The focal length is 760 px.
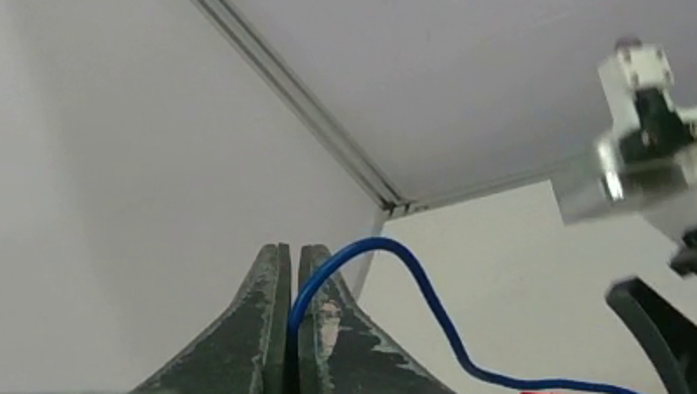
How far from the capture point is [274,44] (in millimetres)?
1024

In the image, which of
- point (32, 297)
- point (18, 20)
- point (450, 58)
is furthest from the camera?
point (450, 58)

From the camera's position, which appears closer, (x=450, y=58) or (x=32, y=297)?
(x=32, y=297)

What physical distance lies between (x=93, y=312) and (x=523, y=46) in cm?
58.0

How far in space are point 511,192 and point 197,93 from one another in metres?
0.423

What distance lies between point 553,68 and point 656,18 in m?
0.131

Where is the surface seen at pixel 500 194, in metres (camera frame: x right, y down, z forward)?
(0.197, -0.004, 0.997)

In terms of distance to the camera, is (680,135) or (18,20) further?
(18,20)

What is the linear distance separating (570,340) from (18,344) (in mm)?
539

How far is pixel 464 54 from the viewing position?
947 millimetres

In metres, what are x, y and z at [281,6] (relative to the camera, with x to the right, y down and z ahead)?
(-0.089, -0.250, 0.973)

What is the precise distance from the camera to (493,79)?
0.962m

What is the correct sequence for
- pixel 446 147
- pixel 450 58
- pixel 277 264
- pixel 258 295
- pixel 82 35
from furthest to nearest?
pixel 446 147, pixel 450 58, pixel 82 35, pixel 277 264, pixel 258 295

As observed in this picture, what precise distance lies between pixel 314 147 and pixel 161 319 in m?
0.370

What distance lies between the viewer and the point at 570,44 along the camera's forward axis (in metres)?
0.892

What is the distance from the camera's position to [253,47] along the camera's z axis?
1021 millimetres

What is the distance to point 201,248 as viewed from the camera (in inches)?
35.12

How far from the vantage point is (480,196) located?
107.1 cm

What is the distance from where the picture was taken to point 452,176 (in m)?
1.116

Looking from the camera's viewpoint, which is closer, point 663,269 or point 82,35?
point 663,269

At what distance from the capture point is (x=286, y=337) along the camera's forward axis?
0.318ft

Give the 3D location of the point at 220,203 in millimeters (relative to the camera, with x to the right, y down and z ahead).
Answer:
(-161, 7, 934)

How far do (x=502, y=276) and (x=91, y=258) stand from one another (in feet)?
1.524
